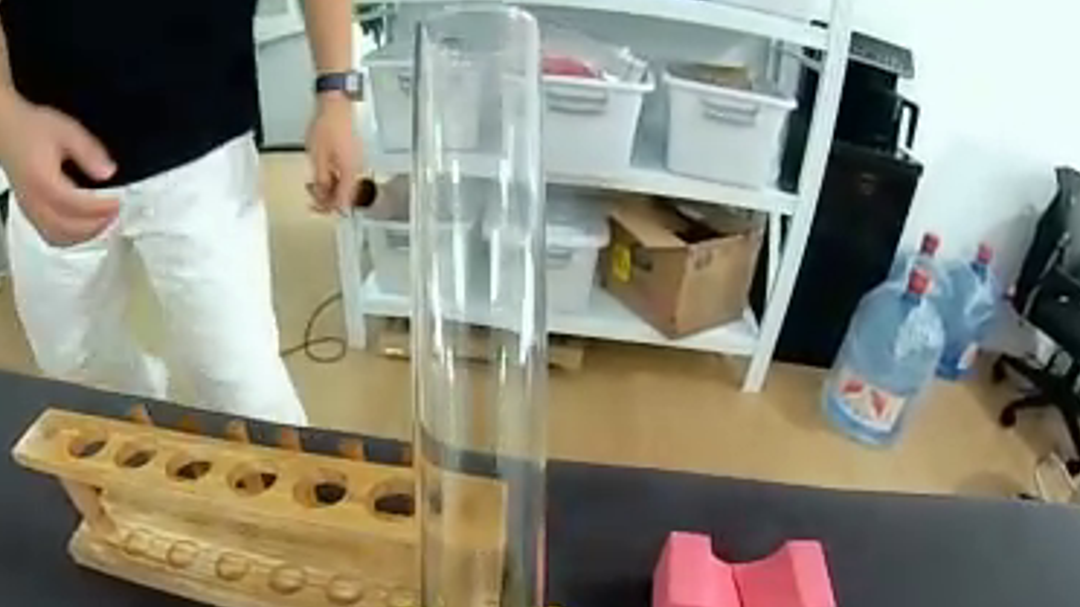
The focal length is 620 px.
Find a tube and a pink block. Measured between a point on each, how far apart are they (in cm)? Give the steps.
Tube: pixel (483, 355), depth ≈ 9.7 cm
Pink block: pixel (785, 591), depth ≈ 25.1 cm
Difference across the image ≈ 16.6 cm
Depth difference = 25.1 − 9.7 = 15.4 cm
Total distance = √(difference across the image² + depth difference²) = √(16.6² + 15.4²) = 22.6 cm
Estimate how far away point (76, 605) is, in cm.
25.5
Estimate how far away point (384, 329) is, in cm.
176.1
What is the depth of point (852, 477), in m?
1.39
